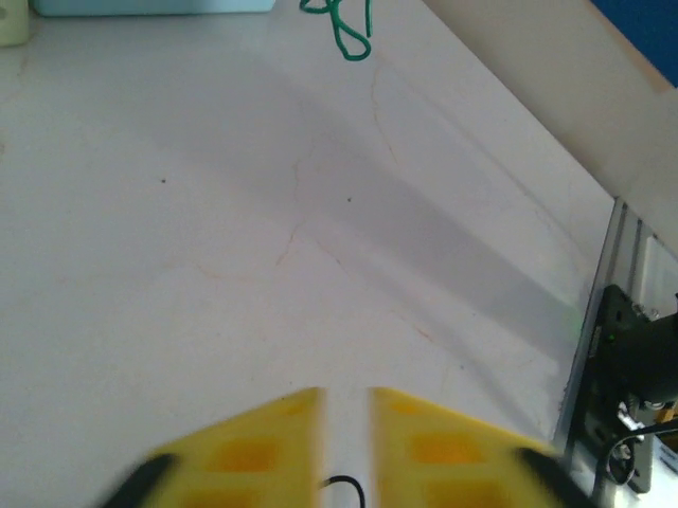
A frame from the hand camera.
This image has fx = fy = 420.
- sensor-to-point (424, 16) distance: 0.55m
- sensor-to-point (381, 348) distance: 0.26m
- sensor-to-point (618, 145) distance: 0.55m
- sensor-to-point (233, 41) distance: 0.33m
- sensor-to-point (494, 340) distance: 0.31m
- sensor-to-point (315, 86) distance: 0.35m
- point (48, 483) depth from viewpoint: 0.15m
